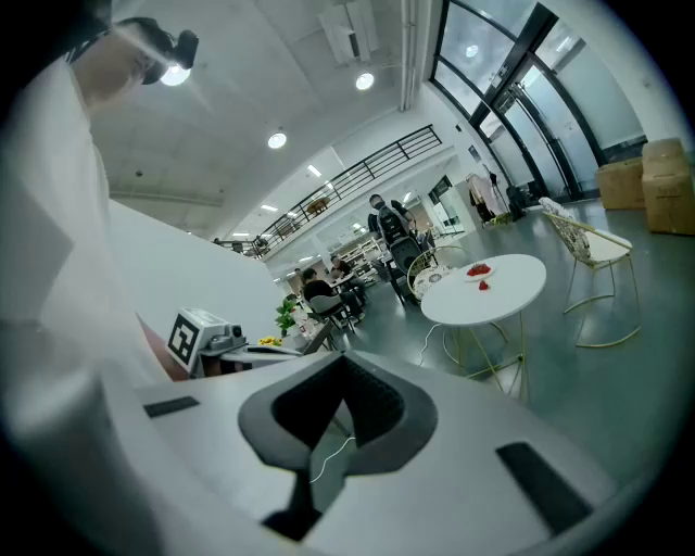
(1) The spot at (223, 339) or the loose strawberry at (484, 283): which one is farther away from the camera?
Solution: The loose strawberry at (484, 283).
(2) Which is further into the scene, the spot at (212, 215) or the spot at (415, 141)?
Solution: The spot at (212, 215).
(3) i need the depth for the spot at (384, 338)
Measure in metres.
Solution: 1.88 meters.
(4) How much larger is the depth of the spot at (428, 203) than that of the spot at (373, 340)? Measure in metres.
Solution: 3.85 meters.
